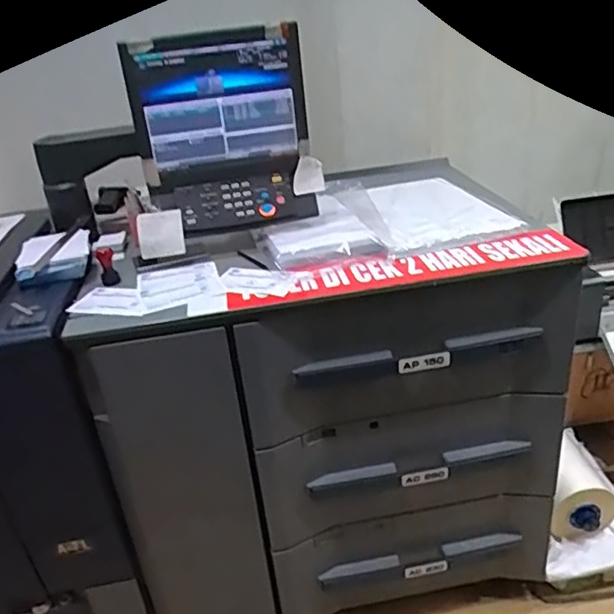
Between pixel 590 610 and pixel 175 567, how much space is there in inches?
43.84

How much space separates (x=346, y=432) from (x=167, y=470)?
1.266 ft

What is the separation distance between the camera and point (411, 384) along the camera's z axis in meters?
1.242

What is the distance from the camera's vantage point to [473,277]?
45.01 inches

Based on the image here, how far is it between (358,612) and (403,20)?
5.915ft

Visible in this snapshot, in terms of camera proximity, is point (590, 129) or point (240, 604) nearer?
point (240, 604)

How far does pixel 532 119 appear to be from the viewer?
7.160 ft

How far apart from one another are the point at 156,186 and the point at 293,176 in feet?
0.950

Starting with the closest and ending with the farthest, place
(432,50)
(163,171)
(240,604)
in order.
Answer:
(163,171), (240,604), (432,50)

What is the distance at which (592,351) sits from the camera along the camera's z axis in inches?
77.28

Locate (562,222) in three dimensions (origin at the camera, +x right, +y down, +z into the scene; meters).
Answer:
(0.918, -0.305, 2.150)

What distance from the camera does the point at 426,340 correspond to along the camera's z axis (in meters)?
1.197

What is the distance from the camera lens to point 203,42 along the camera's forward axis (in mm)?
1186

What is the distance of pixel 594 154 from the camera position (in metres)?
2.260

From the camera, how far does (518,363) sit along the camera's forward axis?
1.257 meters

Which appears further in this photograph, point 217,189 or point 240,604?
point 240,604

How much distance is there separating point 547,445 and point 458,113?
1298mm

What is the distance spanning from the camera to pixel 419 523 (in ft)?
4.739

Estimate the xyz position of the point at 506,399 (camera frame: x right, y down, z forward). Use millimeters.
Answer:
(443, 206, 1324)

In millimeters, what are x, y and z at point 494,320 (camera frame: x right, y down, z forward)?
(379, 26, 1204)

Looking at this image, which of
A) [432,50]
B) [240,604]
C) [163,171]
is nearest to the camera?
[163,171]

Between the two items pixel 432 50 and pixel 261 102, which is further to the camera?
pixel 432 50

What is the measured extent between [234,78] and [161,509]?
3.025 feet
